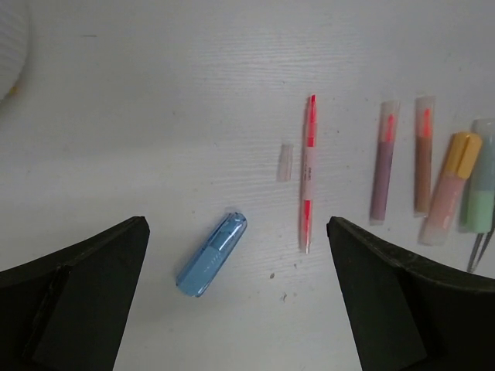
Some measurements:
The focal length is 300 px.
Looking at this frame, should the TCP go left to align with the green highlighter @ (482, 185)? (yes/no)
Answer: no
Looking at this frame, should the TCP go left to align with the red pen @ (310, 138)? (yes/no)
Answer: no
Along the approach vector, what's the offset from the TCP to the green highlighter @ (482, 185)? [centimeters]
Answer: roughly 11.5 centimeters
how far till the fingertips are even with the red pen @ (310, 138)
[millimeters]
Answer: roughly 124 millimeters
